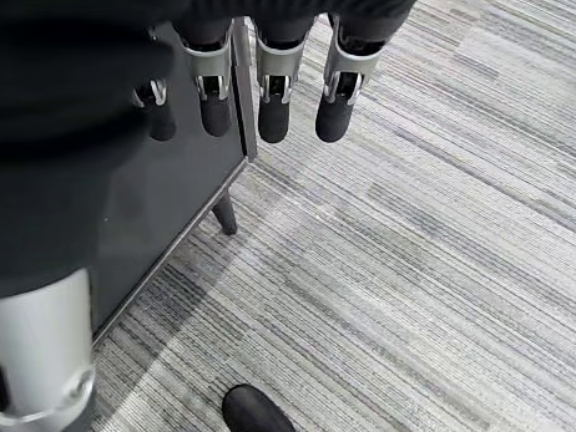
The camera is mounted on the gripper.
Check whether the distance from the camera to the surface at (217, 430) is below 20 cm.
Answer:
no
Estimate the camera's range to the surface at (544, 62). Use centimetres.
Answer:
78.9 cm
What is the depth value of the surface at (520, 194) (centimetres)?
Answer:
68.3 cm
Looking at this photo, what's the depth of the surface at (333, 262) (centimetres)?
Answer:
62.8 cm
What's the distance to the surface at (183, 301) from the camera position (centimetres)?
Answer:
59.5 cm
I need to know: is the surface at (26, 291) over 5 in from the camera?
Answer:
no
